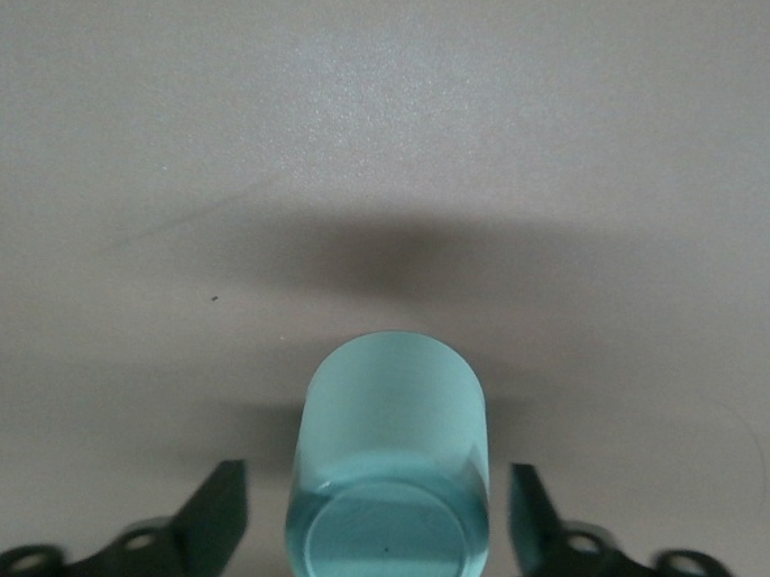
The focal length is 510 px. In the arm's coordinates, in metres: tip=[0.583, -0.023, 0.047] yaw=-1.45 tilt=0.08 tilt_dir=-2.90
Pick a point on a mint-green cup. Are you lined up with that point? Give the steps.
Mint-green cup: pixel (390, 471)
Where the gripper would land: (382, 480)
Gap right in the picture ≈ 0.005 m
Gap up in the picture ≈ 0.021 m
Picture right, in the arm's axes = (cos(yaw), sin(yaw)) = (cos(-1.45), sin(-1.45)) = (0.121, -0.993)
Picture up, in the arm's axes = (-sin(yaw), cos(yaw)) = (0.993, 0.121)
Move = gap right · picture right + gap up · picture up = 0.005 · (0.121, -0.993) + 0.021 · (0.993, 0.121) = (0.021, -0.002) m
Target = tip + move = (0.583, -0.023) + (0.021, -0.002) = (0.604, -0.025) m
Distance to move = √(0.021² + (-0.002)²) = 0.021 m
Lined up (within 0.02 m)? 0.021 ≥ 0.02, so no
